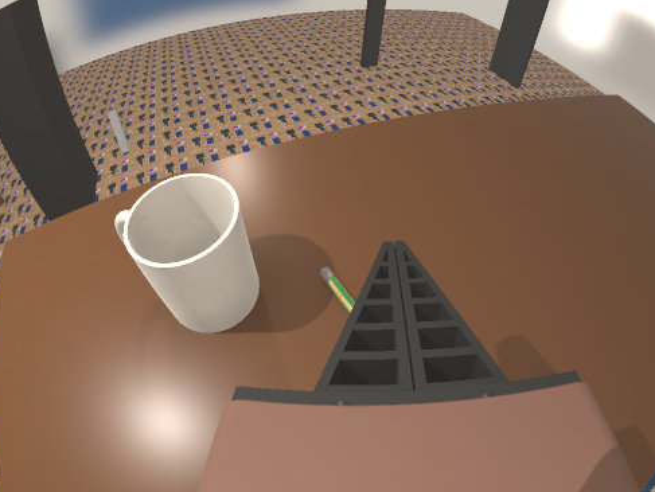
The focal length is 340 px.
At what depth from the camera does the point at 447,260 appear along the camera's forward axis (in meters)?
0.300

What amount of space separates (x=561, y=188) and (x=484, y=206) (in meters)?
0.139

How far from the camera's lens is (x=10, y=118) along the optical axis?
1.017m

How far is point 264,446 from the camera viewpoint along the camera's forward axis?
62 mm

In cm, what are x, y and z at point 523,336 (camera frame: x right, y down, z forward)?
(16.4, 7.9, 25.0)

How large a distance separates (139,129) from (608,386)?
2.612 meters

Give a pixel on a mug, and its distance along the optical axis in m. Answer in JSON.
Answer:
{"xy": [184, 233], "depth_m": 0.270}

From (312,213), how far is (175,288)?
0.544 ft

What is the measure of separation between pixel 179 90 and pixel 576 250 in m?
2.867

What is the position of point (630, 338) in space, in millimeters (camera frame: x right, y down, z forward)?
(296, 97, 238)

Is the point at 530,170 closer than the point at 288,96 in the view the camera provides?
Yes

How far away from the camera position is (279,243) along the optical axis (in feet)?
1.015

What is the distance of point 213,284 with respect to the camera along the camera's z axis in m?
0.211

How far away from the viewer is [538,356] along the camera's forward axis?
23.8 cm

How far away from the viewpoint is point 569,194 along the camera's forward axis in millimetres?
364

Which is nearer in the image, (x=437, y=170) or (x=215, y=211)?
(x=215, y=211)

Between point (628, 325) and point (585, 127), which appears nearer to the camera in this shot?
point (628, 325)

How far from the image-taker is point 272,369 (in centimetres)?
23.9
